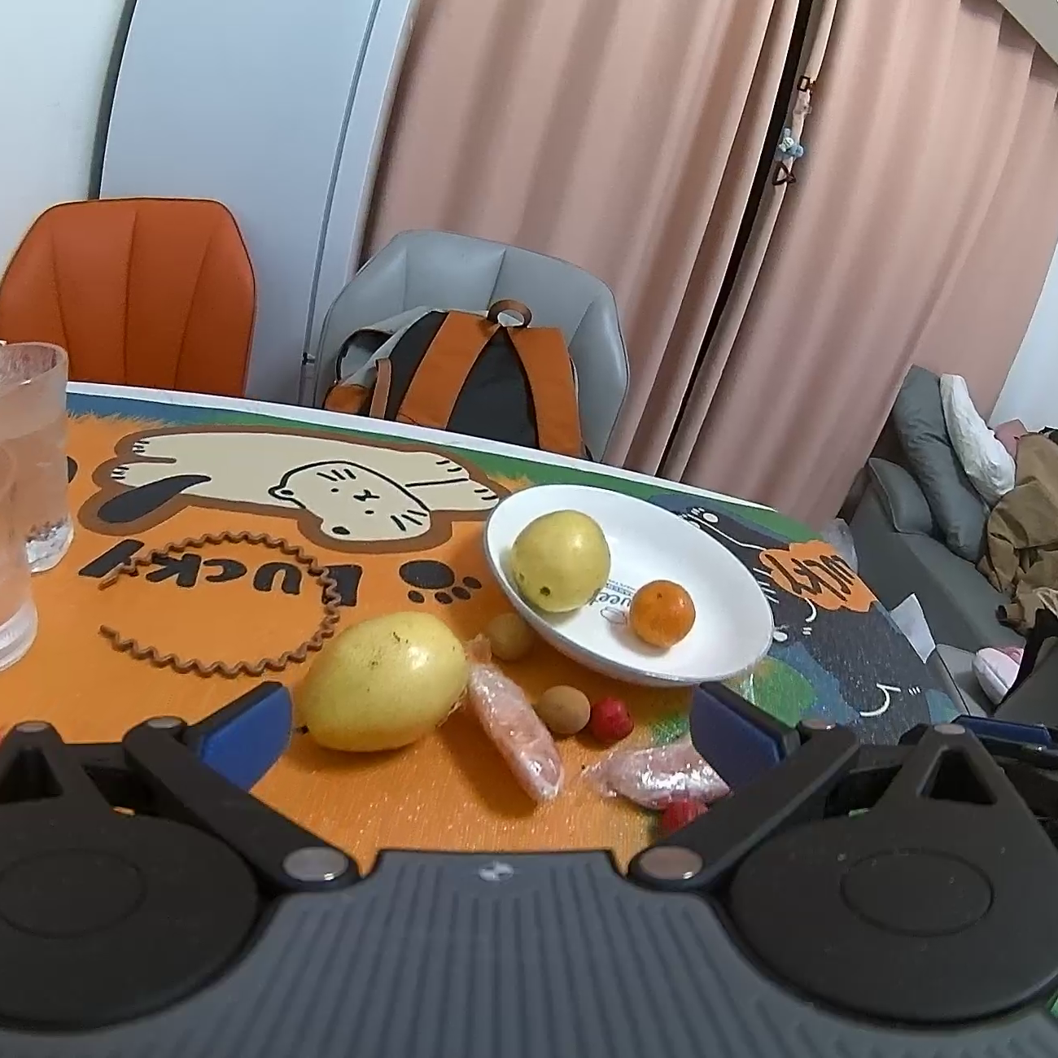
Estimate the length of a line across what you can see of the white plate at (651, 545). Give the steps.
Physical size ≈ 19.8 cm
Edges: (487, 523), (765, 653)
Size in pixels = √((765 - 487)² + (653 - 523)²) = 307 px
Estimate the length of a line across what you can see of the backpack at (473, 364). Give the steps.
Physical size ≈ 33.7 cm
Edges: (347, 341), (576, 384)
Size in pixels = √((576 - 347)² + (384 - 341)²) = 233 px
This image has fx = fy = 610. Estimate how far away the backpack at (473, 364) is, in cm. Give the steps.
Distance from the camera = focal length × physical size / size in pixels = 610 × 33.7 / 233 = 88.2 cm
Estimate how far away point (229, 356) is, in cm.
93.8
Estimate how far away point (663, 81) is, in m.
1.20
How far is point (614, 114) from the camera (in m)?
1.25
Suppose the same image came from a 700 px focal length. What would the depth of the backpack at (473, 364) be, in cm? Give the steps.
Distance from the camera = focal length × physical size / size in pixels = 700 × 33.7 / 233 = 101.2 cm
